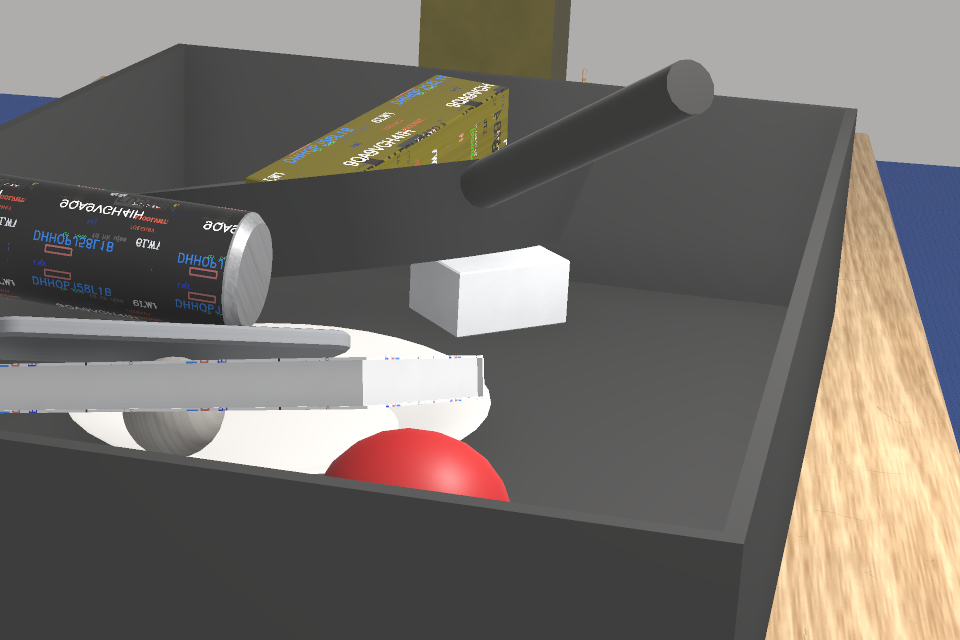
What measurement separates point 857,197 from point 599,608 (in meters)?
0.883

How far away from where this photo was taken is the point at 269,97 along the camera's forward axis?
117.1 cm

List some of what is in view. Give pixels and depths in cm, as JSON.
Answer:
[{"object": "box", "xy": [492, 291], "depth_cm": 105.8}]

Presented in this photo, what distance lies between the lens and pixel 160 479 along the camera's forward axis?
1.905 ft

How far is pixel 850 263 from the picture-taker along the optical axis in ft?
4.062

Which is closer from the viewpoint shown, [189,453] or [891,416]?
[189,453]

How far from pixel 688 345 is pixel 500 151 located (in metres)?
0.233

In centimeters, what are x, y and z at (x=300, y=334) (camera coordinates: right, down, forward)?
(-7.4, 0.6, 81.9)

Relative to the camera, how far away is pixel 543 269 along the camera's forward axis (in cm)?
107.0

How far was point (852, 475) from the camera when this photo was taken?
910 mm

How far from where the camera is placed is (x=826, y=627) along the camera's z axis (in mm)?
763

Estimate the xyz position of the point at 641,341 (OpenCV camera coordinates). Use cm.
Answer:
(8.7, 1.2, 106.6)

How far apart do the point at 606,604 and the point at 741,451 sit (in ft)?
1.227

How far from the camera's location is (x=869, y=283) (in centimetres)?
119.9

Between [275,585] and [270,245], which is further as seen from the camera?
[270,245]

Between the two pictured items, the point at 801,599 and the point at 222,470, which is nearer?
the point at 222,470

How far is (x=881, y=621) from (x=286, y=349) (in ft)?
0.866

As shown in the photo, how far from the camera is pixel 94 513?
58.9cm
